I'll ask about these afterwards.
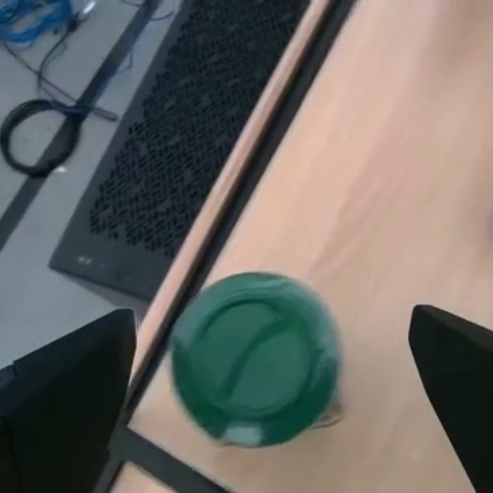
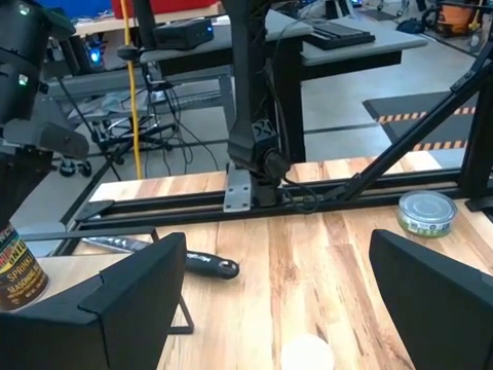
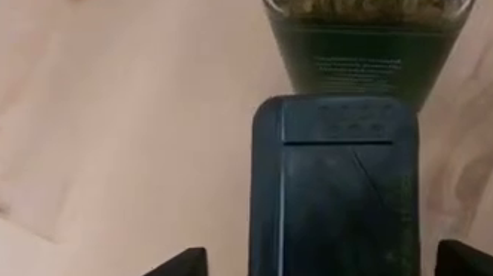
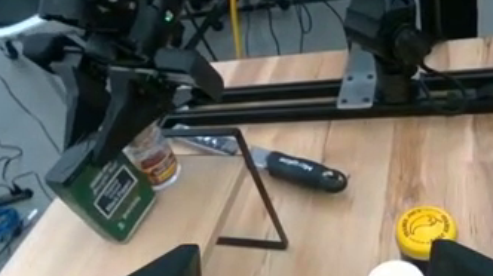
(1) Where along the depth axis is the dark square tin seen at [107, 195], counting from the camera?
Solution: Looks like 40.8 cm.
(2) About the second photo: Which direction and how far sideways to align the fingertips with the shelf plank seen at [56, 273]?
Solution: That's 22.0 cm to the left.
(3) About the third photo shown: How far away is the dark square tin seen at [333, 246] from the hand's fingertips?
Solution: About 2.4 cm from the dark square tin seen at [333, 246].
